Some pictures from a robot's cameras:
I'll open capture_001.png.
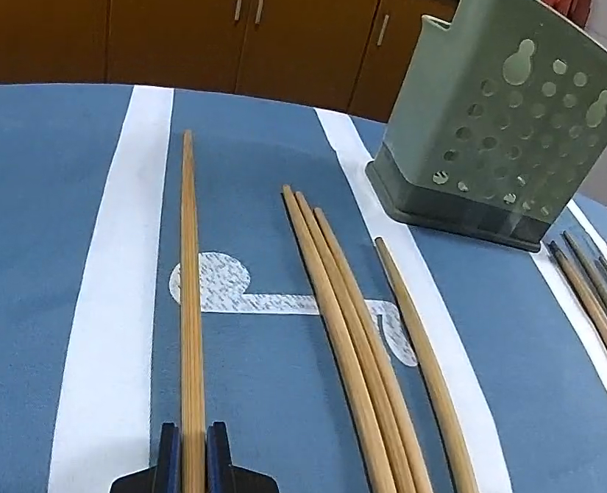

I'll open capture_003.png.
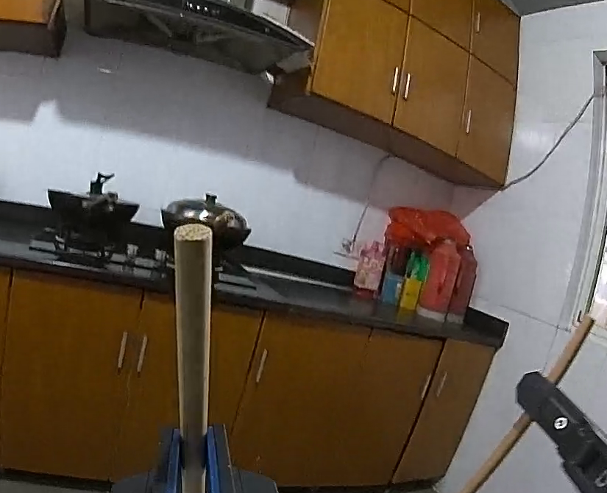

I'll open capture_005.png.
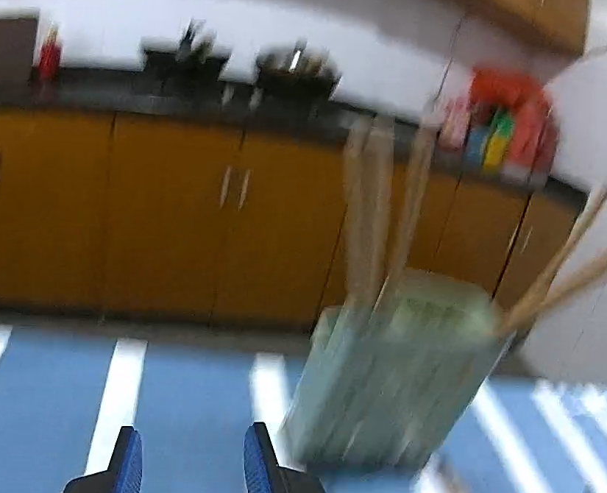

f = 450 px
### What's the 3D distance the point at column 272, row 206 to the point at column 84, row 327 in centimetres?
~74.4 cm

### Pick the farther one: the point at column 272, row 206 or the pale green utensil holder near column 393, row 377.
the point at column 272, row 206

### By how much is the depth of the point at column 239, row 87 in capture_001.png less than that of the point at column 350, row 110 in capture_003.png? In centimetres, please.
38.2 cm

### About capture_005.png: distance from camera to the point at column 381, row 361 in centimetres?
~28.0 cm

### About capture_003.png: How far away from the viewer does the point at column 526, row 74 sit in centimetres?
~203.9 cm

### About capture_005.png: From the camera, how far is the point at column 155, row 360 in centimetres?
~39.1 cm

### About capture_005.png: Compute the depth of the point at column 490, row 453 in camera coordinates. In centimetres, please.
~40.0 cm

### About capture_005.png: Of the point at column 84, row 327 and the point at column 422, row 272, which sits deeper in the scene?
the point at column 422, row 272

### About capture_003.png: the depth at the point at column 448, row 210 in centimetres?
~242.0 cm

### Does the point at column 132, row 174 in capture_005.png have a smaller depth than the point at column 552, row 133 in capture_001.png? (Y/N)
N

